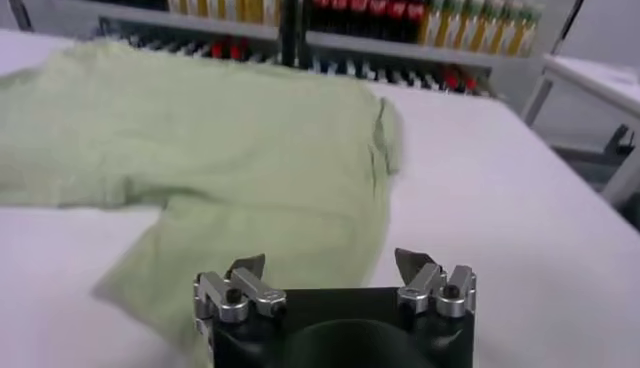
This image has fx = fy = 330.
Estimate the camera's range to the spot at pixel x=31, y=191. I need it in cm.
30.0
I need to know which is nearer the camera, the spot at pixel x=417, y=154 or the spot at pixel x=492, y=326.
spot at pixel x=492, y=326
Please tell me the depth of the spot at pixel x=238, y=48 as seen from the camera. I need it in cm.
139.8
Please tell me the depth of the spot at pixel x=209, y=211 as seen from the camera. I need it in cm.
30.2
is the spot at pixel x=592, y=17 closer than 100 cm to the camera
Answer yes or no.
no
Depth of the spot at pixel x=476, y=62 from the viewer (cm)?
129.9
